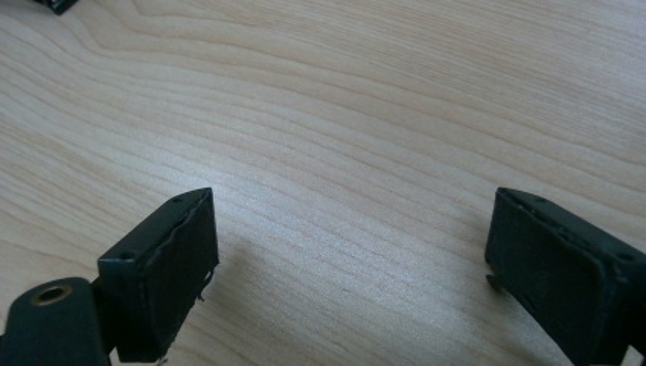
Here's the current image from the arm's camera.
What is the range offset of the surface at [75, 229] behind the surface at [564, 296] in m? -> 0.05 m
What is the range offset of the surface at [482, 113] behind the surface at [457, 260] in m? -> 0.02 m
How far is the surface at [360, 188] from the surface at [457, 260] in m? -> 0.04 m
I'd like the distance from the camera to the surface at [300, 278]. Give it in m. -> 0.10 m
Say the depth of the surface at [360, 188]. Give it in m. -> 0.11 m
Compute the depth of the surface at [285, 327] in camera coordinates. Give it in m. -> 0.10 m
